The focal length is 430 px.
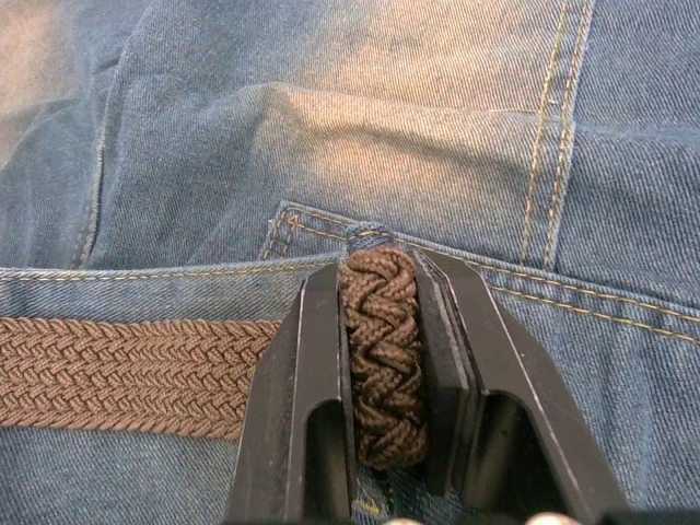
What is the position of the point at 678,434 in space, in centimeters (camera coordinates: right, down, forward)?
(6.1, 3.3, 7.7)

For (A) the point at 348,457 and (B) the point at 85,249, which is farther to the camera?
(B) the point at 85,249

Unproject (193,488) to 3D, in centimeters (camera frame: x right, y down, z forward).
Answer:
(-3.4, 5.1, 9.4)

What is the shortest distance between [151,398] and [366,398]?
0.061m

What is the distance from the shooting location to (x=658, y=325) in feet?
0.287

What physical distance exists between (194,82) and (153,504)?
0.136 meters

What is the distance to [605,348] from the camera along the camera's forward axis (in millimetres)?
85

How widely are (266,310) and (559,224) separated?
0.073m

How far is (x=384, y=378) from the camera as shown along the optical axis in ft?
0.219

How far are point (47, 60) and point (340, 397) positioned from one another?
26.0 cm

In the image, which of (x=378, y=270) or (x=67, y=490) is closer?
(x=378, y=270)

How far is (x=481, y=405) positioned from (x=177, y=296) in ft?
0.268

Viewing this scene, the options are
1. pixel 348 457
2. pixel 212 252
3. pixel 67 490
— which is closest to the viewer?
pixel 348 457

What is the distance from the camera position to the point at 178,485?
9.5 centimetres

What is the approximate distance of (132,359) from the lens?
106 millimetres

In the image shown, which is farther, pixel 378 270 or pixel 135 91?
pixel 135 91

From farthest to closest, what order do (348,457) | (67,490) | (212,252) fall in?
(212,252)
(67,490)
(348,457)

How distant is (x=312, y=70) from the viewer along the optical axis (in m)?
0.147

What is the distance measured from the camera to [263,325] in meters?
0.101

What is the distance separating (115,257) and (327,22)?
0.360 ft

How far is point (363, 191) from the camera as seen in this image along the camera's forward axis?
120 millimetres

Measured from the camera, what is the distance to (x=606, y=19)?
0.117 m

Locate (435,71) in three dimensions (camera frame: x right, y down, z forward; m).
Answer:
(0.028, -0.057, 0.130)
